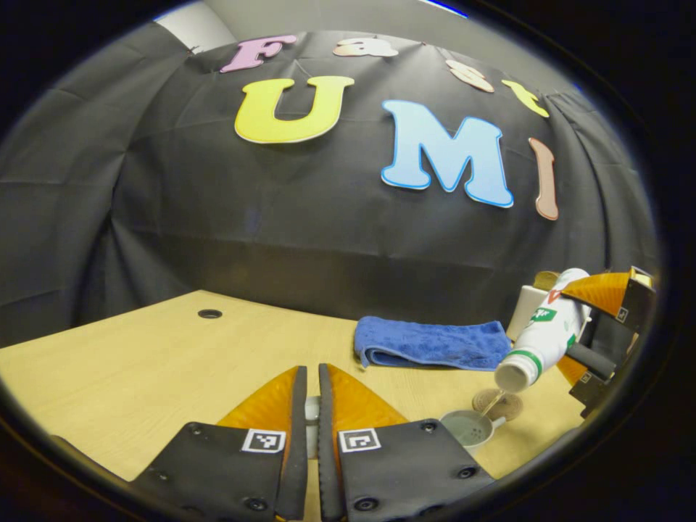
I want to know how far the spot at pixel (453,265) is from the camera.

Looks like 599 mm.

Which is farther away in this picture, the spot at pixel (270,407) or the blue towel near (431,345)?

The blue towel near (431,345) is the farther one.

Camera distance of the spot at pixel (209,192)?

It's 595 mm away.

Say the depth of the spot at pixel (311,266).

It's 625 mm away.

